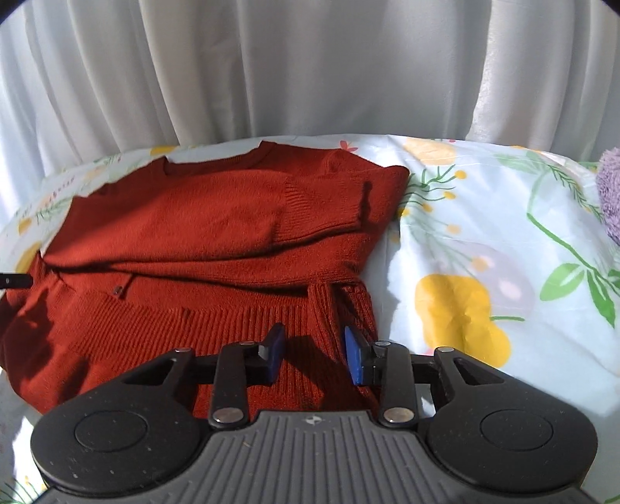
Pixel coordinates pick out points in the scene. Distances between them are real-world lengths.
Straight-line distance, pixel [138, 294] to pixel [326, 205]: 16.5 cm.
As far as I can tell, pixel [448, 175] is 27.0 cm from the camera.
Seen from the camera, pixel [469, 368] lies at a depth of 7.5 cm.
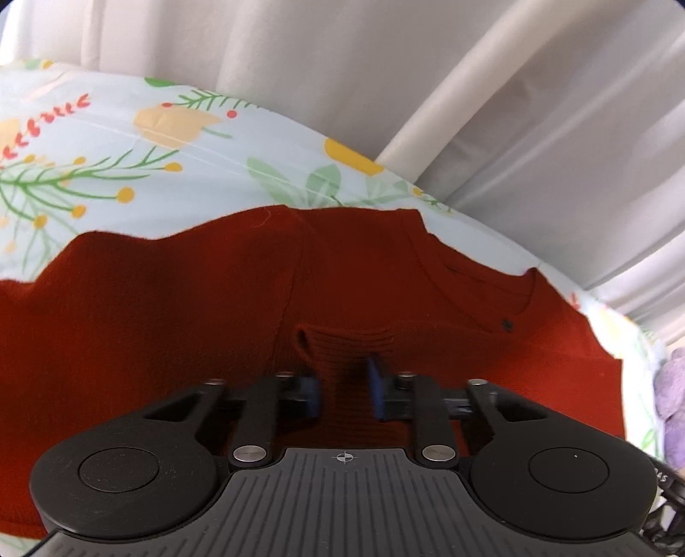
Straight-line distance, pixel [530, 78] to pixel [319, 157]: 22.8 cm.
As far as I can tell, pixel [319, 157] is 25.9 cm from the camera.
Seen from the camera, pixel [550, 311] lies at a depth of 29.0 cm.
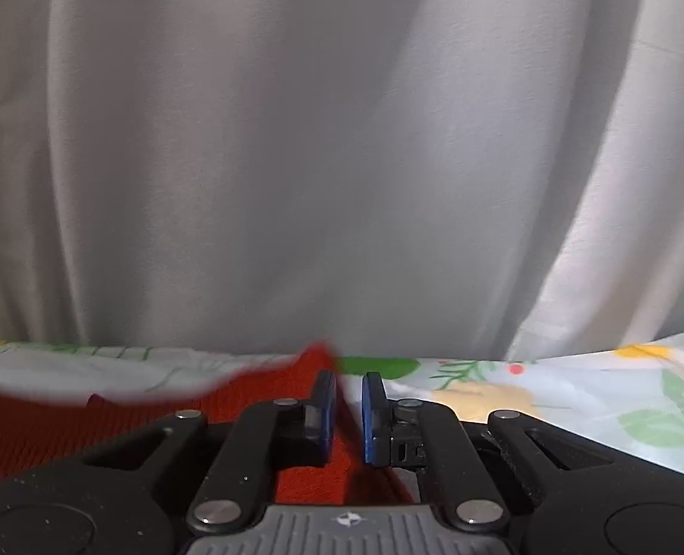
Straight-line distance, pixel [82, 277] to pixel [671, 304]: 53.0 cm.
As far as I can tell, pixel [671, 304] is 35.2 cm from the camera.
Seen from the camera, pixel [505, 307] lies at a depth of 35.7 cm.
